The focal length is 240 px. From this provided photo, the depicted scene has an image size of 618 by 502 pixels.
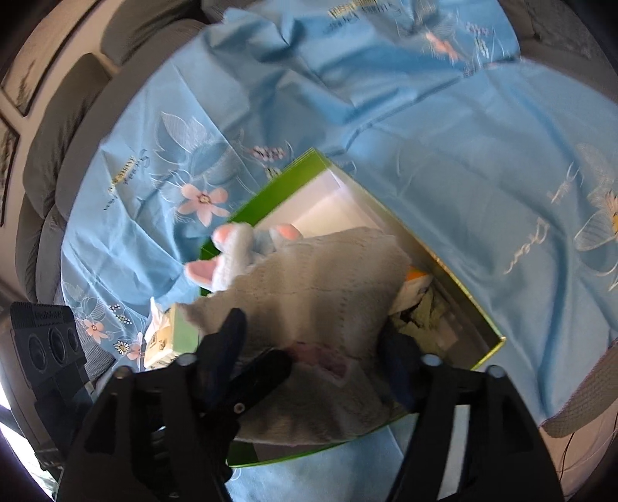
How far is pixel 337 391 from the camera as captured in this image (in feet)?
0.328

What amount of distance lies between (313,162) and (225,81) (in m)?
0.202

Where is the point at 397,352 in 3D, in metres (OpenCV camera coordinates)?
(0.034, 0.039, 0.081)

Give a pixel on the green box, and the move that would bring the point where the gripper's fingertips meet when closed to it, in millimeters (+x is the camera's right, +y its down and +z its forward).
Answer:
(286, 182), offset (-31, -124, 157)

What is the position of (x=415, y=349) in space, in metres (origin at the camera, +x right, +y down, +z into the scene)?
(0.042, 0.038, 0.082)

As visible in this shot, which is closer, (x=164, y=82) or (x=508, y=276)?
(x=508, y=276)

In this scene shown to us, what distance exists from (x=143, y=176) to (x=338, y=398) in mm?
448

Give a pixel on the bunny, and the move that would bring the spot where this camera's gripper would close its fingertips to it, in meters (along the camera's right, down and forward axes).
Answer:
(236,251), offset (-0.060, -0.037, 0.052)

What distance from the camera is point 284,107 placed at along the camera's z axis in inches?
13.71

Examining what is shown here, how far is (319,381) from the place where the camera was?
0.103 metres

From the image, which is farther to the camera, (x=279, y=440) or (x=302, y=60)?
(x=302, y=60)

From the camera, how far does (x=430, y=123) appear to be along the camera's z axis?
288 mm

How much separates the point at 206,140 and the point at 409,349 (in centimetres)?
37.9

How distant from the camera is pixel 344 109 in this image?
0.361m

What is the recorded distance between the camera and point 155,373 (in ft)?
0.213

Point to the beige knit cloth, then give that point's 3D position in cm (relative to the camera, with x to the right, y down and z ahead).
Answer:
(321,286), at (0.5, 1.5, 10.8)

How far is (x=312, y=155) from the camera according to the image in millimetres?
273

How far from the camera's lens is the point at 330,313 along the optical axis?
0.339 feet

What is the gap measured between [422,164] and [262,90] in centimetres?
26.9

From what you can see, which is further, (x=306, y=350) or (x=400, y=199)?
(x=400, y=199)
